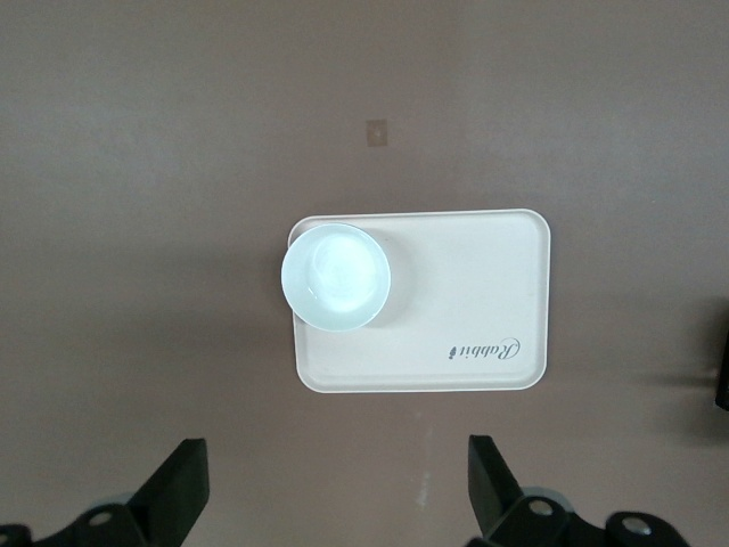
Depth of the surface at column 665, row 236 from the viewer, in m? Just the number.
0.511
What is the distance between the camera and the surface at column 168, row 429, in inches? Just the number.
23.0
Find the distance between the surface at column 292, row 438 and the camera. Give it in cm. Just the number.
57.8
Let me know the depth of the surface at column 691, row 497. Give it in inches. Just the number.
22.2
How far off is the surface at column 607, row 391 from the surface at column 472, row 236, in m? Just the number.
0.260
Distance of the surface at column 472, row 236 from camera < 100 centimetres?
yes
